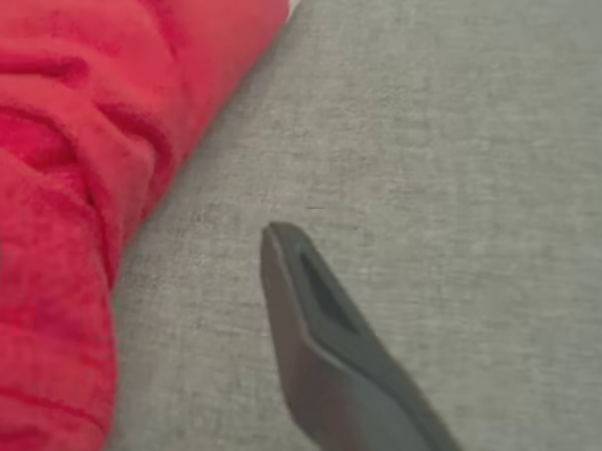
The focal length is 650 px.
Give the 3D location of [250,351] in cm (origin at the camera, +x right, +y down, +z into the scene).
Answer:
(-1.0, 2.5, 13.1)

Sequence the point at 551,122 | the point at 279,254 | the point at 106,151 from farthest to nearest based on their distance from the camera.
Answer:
1. the point at 551,122
2. the point at 106,151
3. the point at 279,254

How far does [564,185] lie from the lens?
0.154m

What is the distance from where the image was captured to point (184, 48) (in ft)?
0.457

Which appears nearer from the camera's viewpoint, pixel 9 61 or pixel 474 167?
pixel 9 61

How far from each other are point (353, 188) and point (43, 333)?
0.252 feet

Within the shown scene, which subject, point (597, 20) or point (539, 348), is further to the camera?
point (597, 20)

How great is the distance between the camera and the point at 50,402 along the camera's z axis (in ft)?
0.340

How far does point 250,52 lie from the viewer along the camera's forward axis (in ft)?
0.518

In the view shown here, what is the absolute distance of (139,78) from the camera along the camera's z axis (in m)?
0.130

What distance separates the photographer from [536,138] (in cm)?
16.2

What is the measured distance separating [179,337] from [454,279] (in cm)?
5.5

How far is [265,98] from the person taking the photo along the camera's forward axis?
17.2cm

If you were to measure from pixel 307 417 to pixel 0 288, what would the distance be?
57 millimetres

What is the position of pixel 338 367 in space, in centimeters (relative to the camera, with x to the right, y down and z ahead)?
(0.4, 1.7, 8.5)

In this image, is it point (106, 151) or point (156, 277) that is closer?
point (106, 151)

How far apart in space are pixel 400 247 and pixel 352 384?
2.55 inches

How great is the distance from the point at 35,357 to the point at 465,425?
0.244 ft

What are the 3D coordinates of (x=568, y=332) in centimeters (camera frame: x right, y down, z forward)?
(4.6, 1.9, 13.5)

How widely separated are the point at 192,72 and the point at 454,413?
0.271 ft

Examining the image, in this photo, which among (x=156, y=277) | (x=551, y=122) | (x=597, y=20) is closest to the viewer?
(x=156, y=277)

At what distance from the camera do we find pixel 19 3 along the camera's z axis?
12.8cm

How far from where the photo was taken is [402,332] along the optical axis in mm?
134
